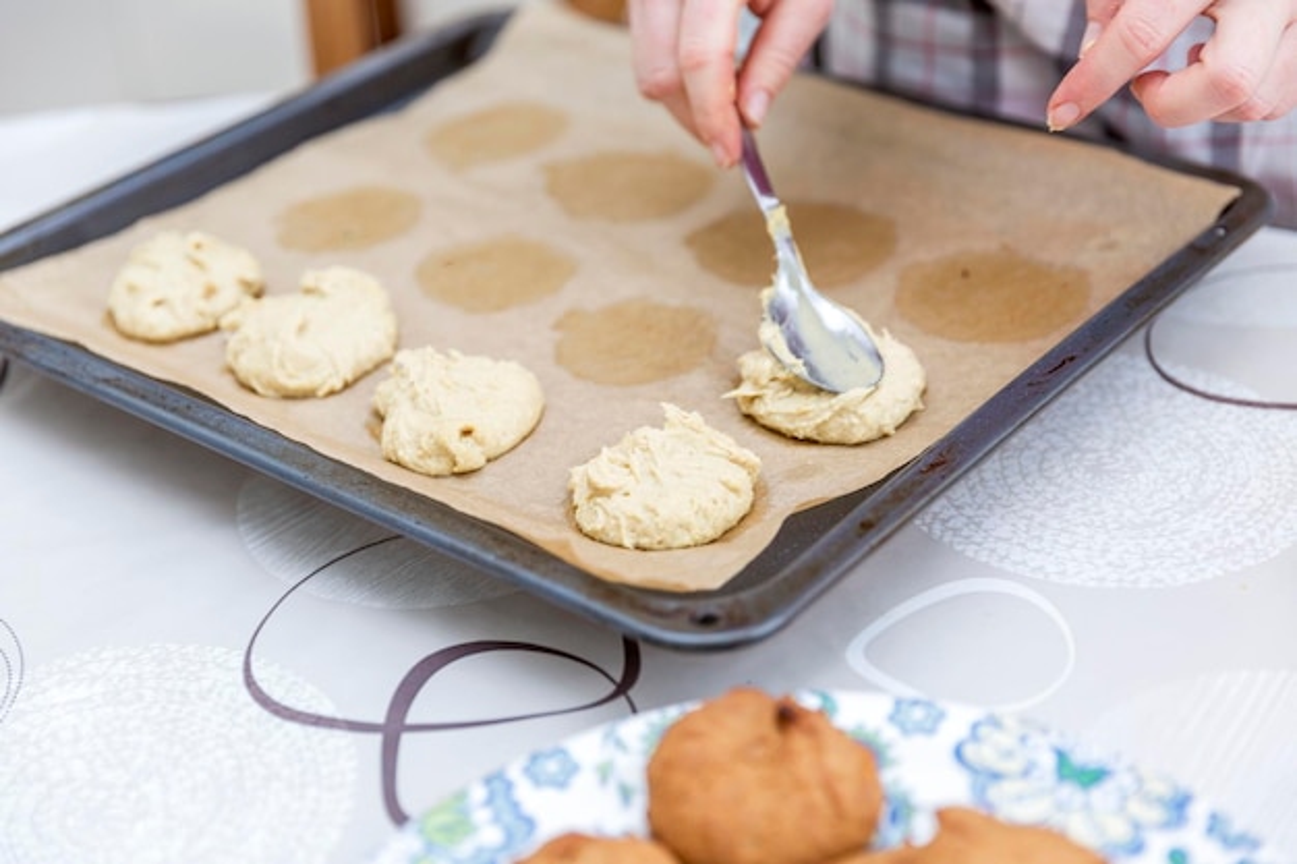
How much jaw opening does the cookie dough ball at pixel [666, 485] require? -> 0.065 metres
